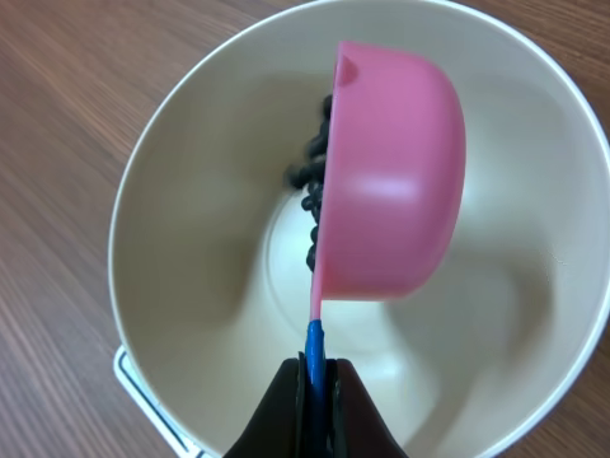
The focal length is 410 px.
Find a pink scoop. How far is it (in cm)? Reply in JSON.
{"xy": [394, 159], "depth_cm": 9.0}
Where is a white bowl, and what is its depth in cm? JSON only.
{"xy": [468, 354], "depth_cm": 16.1}
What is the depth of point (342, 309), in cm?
18.8
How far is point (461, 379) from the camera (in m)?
0.154
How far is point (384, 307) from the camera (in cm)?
18.3
